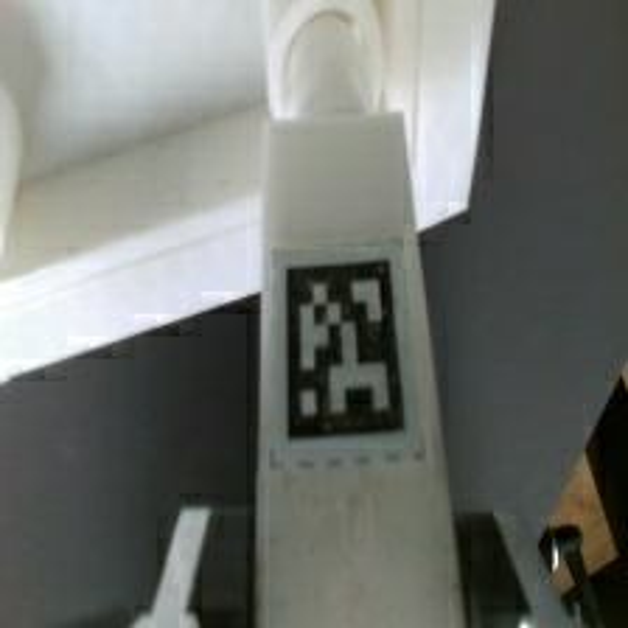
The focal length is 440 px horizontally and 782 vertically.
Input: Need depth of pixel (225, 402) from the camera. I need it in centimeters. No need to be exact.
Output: 25 cm
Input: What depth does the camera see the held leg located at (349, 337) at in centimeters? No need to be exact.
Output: 8 cm
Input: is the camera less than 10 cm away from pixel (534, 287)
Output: No
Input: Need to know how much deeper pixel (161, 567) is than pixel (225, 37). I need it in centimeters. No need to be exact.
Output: 20 cm
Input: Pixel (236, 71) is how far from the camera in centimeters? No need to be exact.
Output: 15 cm
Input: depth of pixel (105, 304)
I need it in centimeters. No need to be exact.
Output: 15 cm
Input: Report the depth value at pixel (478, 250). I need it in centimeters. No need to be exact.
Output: 22 cm
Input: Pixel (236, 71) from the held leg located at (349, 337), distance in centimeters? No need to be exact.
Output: 10 cm
